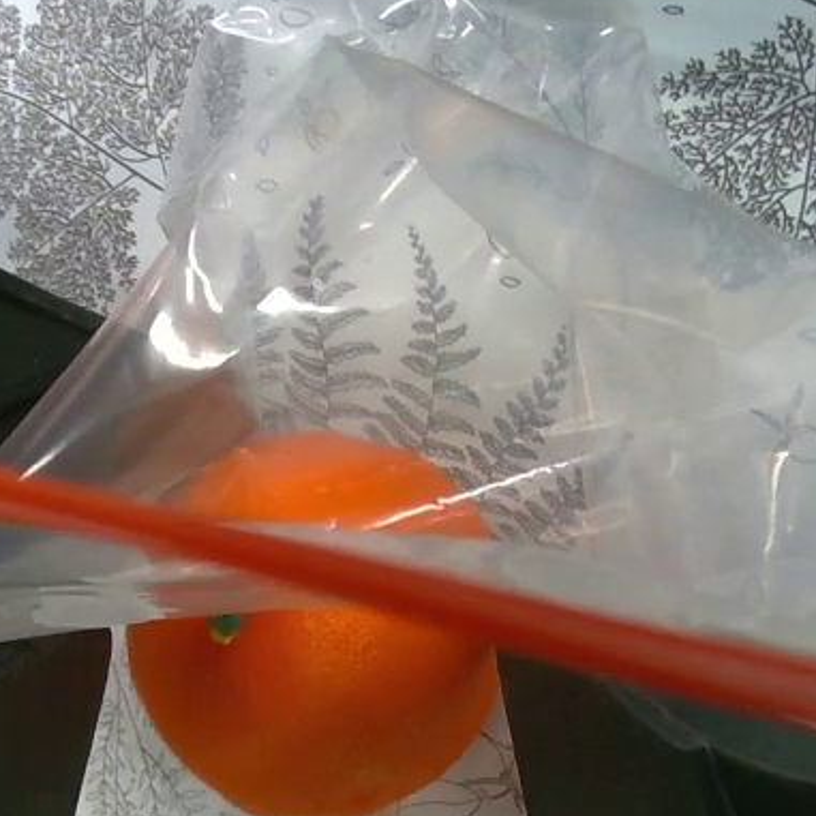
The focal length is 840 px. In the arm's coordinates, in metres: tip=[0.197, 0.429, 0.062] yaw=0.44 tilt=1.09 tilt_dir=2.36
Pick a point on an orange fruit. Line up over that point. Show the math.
Orange fruit: at (315, 716)
Going straight down, the gripper lands at: (301, 599)
Offset right in the picture ~ 0.009 m
Offset up in the picture ~ -0.019 m
Picture right, in the arm's axes = (cos(yaw), sin(yaw)) = (cos(0.44), sin(0.44)) = (0.905, 0.426)
Picture up, in the arm's axes = (-sin(yaw), cos(yaw)) = (-0.426, 0.905)
Move = offset right * picture right + offset up * picture up = 0.009 * (0.905, 0.426) + (-0.019) * (-0.426, 0.905) = (0.016, -0.013) m
New position = tip + move = (0.197, 0.429) + (0.016, -0.013) = (0.213, 0.416) m
Length of the move = sqrt(0.016**2 + (-0.013)**2) = 0.021 m
Already lined up (within 0.02 m)? 0.021 >= 0.02, so no
